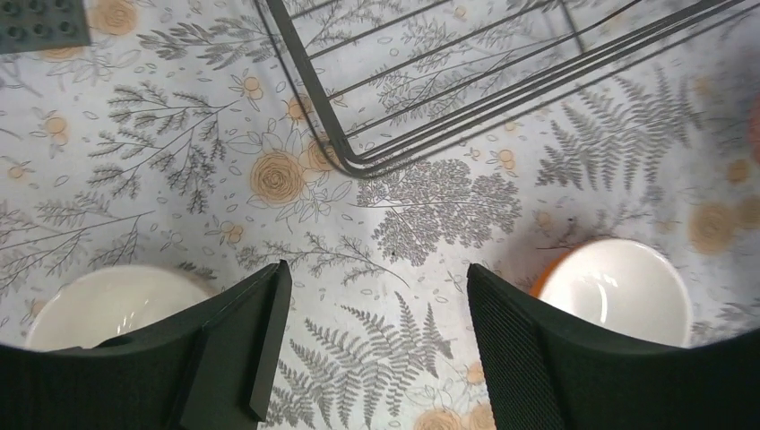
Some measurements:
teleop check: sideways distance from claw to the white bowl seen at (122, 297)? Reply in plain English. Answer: The side-to-side move that centers the gripper on the white bowl seen at (122, 297) is 185 millimeters to the left.
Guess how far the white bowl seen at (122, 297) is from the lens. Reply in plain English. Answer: The white bowl seen at (122, 297) sits 275 millimeters from the camera.
